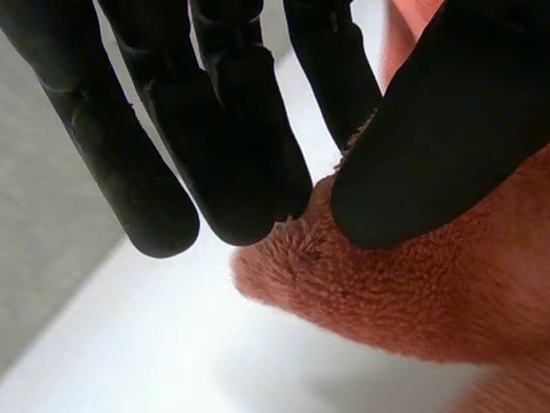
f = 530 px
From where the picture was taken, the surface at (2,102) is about 22.2 in away.
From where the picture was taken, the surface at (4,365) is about 22.2 in away.
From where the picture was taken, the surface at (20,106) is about 22.5 in away.
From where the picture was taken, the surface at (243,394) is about 10.6 in away.
